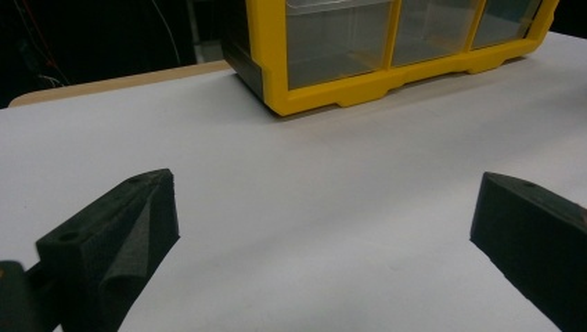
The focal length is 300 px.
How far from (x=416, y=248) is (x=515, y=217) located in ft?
0.336

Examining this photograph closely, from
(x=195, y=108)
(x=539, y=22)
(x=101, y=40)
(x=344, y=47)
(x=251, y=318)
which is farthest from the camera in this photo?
(x=101, y=40)

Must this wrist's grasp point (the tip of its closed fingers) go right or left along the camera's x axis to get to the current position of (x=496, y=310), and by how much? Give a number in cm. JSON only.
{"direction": "right", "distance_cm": 8.7}

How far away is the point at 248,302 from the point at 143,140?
0.186 m

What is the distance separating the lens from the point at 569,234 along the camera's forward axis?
0.063m

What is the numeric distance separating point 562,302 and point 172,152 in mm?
248

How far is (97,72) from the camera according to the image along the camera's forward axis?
1.059m

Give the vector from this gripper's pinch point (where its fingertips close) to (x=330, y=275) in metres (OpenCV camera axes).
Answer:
(0.010, 0.051, 0.045)

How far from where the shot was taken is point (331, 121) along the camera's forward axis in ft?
0.943

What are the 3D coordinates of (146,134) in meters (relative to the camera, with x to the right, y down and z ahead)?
(-0.135, -0.029, 0.273)

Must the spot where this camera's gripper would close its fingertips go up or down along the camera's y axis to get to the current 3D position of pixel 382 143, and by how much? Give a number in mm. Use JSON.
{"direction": "up", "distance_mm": 27}

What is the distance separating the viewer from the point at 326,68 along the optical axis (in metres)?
0.287

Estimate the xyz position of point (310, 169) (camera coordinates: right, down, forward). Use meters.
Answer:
(0.013, 0.002, 0.231)

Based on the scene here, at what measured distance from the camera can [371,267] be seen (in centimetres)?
16.2

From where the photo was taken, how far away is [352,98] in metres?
0.302

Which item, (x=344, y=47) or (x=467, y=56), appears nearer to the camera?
(x=344, y=47)

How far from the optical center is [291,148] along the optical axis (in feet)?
0.829

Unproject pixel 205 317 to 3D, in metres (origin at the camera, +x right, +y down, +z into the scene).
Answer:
(-0.042, 0.072, 0.142)

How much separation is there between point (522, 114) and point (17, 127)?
19.44 inches

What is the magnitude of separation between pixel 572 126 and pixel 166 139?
0.372 metres

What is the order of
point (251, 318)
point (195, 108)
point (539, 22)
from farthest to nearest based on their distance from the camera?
point (539, 22) → point (195, 108) → point (251, 318)

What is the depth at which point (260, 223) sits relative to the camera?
0.617ft

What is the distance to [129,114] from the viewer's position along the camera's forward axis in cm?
30.6

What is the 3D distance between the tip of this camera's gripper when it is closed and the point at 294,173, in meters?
0.114

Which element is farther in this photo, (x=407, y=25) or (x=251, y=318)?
(x=407, y=25)

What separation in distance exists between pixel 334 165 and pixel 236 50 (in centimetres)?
16.7
